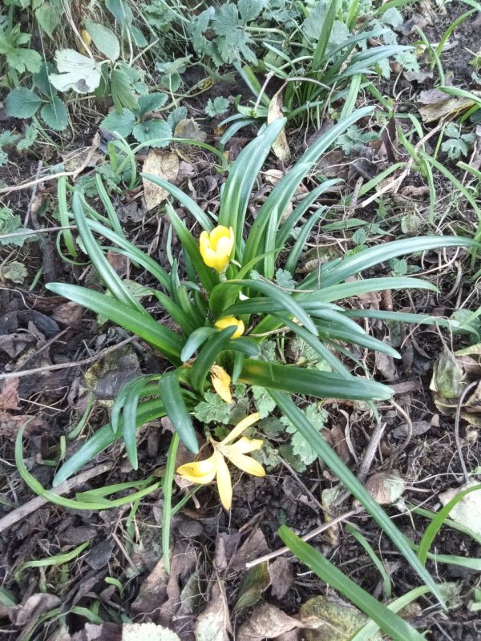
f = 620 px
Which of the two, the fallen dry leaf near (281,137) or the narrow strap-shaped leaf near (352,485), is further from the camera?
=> fallen dry leaf
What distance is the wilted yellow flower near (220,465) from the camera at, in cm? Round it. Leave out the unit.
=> 43
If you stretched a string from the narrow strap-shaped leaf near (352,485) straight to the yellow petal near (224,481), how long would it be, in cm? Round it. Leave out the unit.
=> 9
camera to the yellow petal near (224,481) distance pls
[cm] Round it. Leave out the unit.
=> 43
